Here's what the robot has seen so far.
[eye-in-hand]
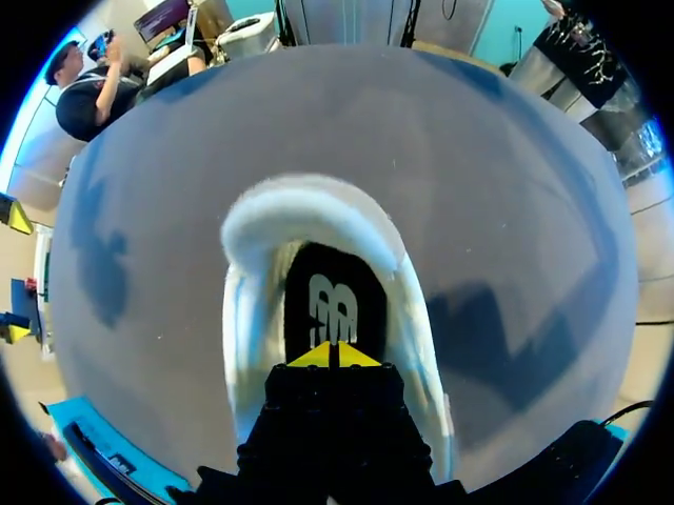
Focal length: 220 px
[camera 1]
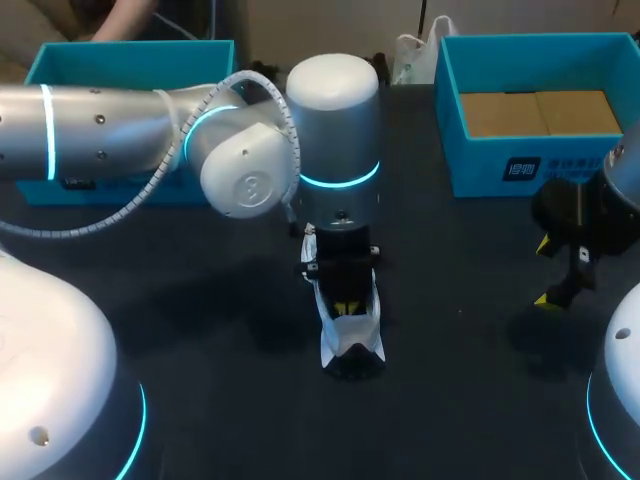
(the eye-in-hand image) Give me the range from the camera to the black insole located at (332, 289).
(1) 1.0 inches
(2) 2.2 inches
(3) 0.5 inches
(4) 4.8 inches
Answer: 4
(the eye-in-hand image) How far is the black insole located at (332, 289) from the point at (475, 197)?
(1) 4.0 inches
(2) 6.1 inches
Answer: 2
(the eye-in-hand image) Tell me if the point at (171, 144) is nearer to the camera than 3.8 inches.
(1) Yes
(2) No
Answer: 2
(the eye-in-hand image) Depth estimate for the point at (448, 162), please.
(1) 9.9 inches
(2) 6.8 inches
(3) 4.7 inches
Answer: 2
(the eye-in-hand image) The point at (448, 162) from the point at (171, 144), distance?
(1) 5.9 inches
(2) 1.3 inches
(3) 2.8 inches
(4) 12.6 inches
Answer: 4
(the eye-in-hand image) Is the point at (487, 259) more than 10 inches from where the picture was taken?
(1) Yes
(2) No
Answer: 2
